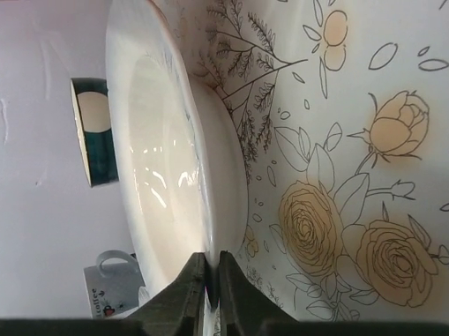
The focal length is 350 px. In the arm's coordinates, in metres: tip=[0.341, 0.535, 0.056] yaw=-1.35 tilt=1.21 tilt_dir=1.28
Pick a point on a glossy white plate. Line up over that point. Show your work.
Glossy white plate: pixel (164, 150)
Going straight down, the gripper lands at: (279, 245)
Offset right in the image ~ -0.126 m
Offset up in the image ~ 0.021 m
Image right, in the arm's axes = (cos(yaw), sin(yaw)) = (cos(-1.35), sin(-1.35)) = (0.219, -0.976)
Image up, in the arm's axes = (-sin(yaw), cos(yaw)) = (0.976, 0.219)
Move = offset right * image right + offset up * image up = -0.126 * (0.219, -0.976) + 0.021 * (0.976, 0.219) = (-0.007, 0.128) m
New position = tip + move = (0.341, 0.535) + (-0.007, 0.128) = (0.334, 0.663) m
Length of the move = sqrt((-0.007)**2 + 0.128**2) = 0.128 m
Lined up before moving (within 0.02 m)? 0.128 >= 0.02, so no
